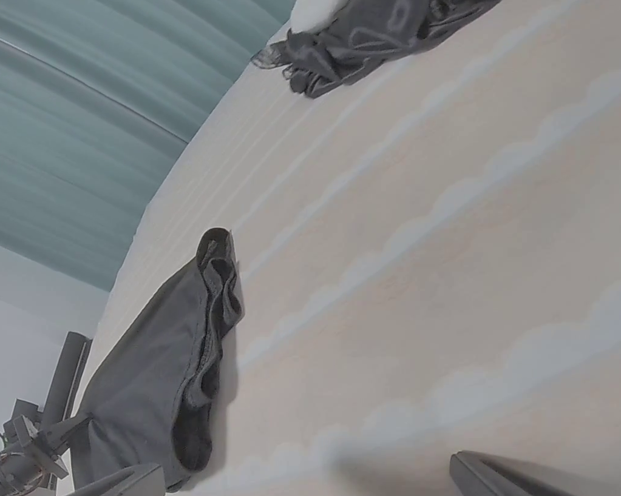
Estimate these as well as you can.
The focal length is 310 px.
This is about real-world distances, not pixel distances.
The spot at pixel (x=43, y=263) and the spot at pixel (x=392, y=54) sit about 296.8 centimetres from each other.
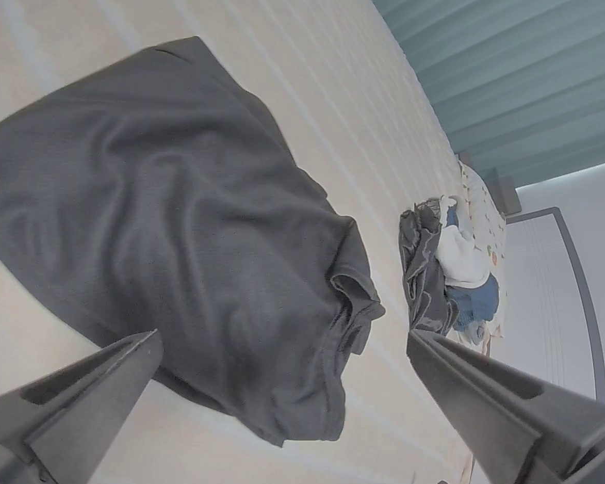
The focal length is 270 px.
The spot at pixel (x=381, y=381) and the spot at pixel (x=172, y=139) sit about 36.7 centimetres from each other.
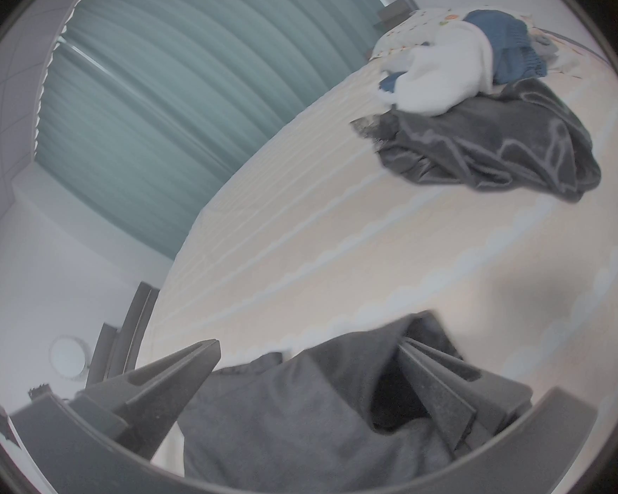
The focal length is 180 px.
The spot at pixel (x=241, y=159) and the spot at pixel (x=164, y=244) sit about 156.7 centimetres from each other.
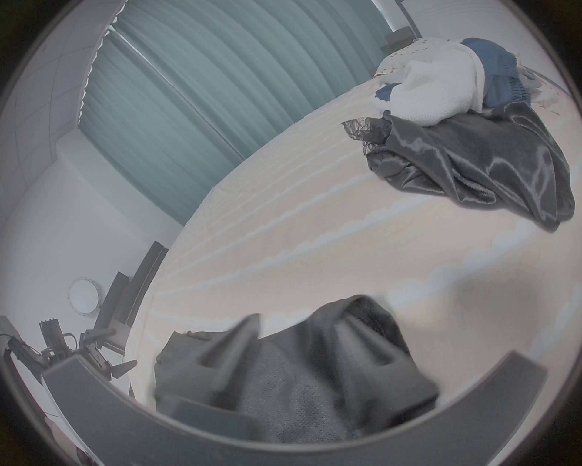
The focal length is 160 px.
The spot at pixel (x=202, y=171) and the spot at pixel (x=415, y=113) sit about 191.3 centimetres from each other.
